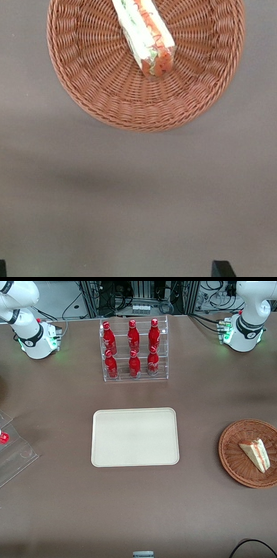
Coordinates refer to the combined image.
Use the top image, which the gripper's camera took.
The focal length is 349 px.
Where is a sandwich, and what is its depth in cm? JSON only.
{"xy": [143, 24], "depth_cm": 46.0}
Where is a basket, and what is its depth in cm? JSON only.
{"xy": [207, 70], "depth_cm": 55.8}
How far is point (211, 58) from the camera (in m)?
0.55
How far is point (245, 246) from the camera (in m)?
0.68
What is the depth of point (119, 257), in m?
0.70
